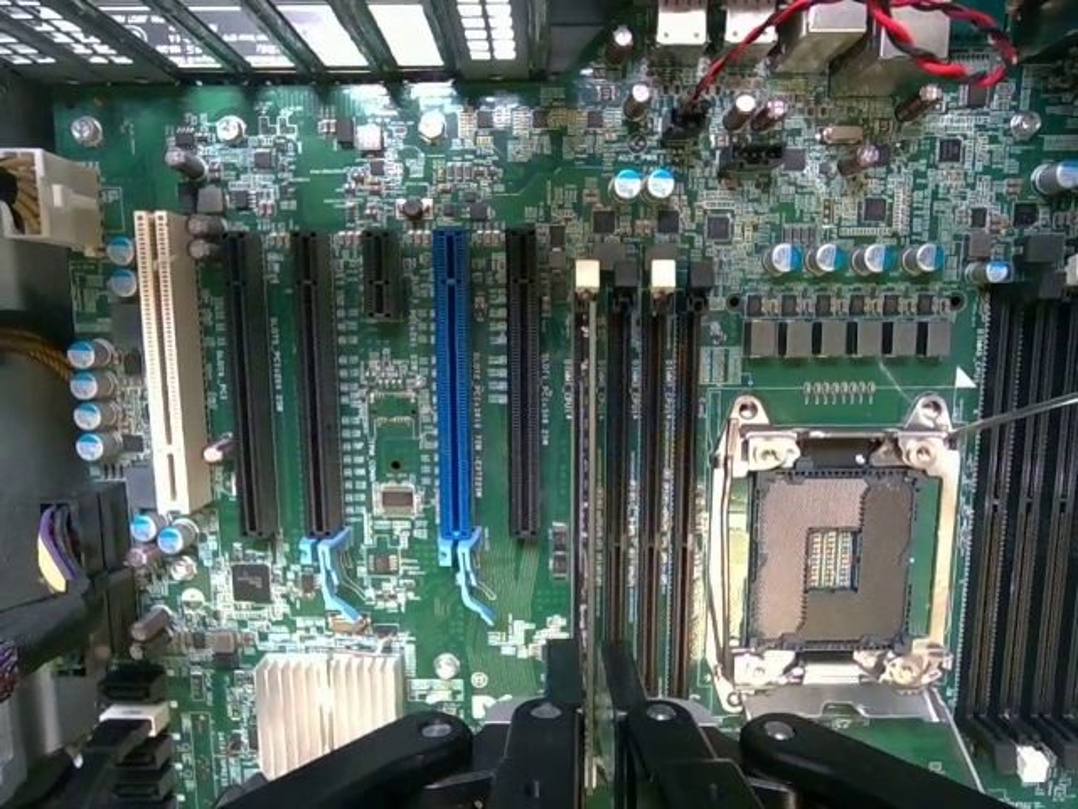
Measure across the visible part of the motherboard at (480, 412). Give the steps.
Real span ≈ 27.4 cm
Endpoints: (77, 413), (986, 411)
Span in the image = √((986 − 77)² + (413 − 411)²) = 909 px
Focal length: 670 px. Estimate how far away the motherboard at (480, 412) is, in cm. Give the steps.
Distance from the camera = focal length × real span ÷ span in the image = 670 × 27.4 ÷ 909 = 20.2 cm
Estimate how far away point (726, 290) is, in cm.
19.7
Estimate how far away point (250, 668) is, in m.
0.214
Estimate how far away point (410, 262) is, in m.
0.197
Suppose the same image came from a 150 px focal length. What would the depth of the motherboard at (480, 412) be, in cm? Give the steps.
Distance from the camera = focal length × real span ÷ span in the image = 150 × 27.4 ÷ 909 = 4.5 cm
